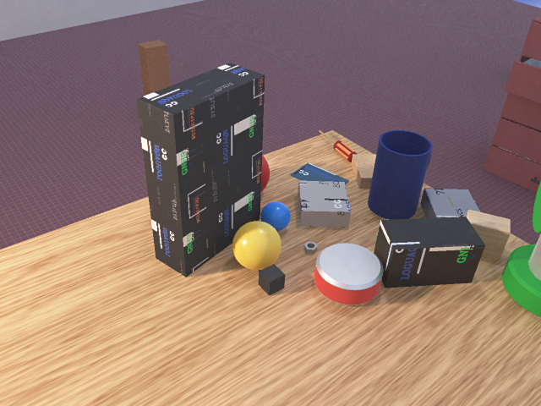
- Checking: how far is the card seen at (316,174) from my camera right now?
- About 87.5 centimeters.
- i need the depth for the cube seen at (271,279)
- The camera is 63.5 centimeters from the cube seen at (271,279).
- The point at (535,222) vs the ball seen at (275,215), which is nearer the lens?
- Should be the point at (535,222).
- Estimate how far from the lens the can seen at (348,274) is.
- Somewhere near 63.0 centimeters.
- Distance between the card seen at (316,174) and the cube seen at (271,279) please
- About 28.9 centimeters.
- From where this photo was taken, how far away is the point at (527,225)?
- I'd say 198.5 centimeters.
